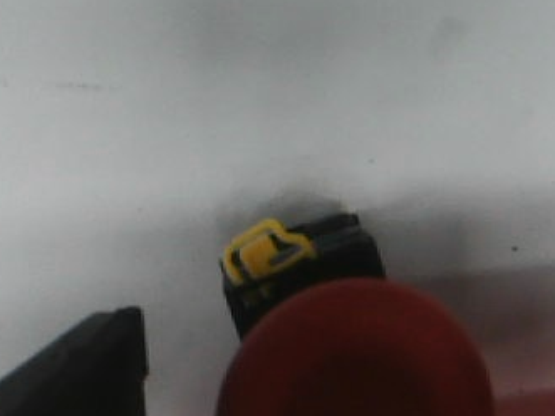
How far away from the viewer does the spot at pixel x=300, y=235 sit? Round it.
0.17m
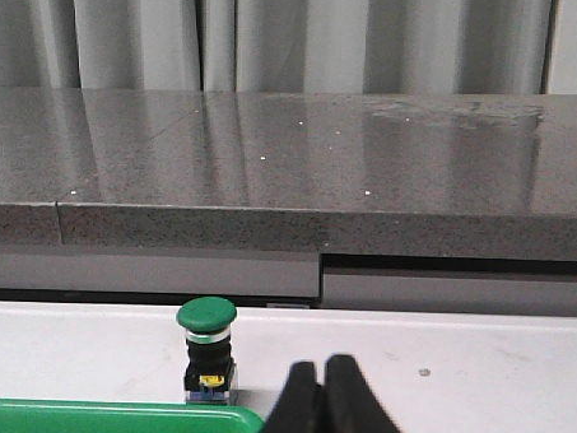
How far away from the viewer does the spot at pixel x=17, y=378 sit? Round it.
0.47m
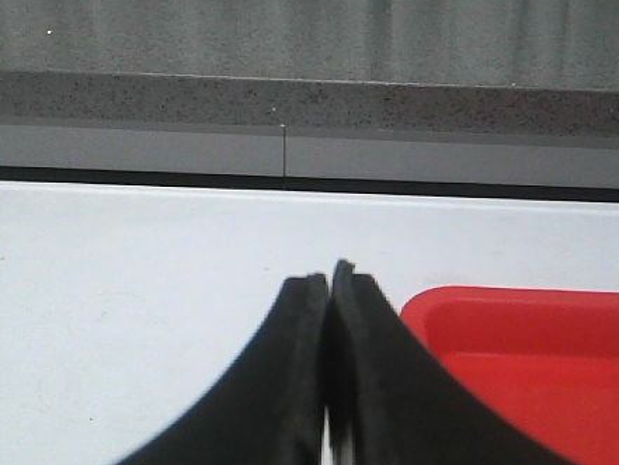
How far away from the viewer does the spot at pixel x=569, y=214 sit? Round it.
0.54m
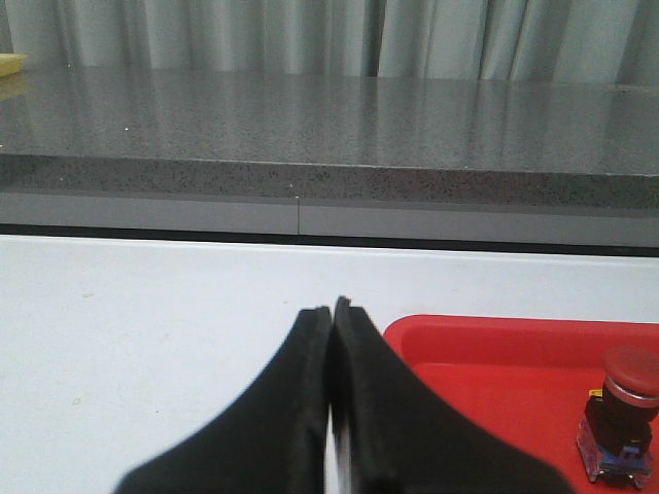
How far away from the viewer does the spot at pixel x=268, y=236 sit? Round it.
0.58m
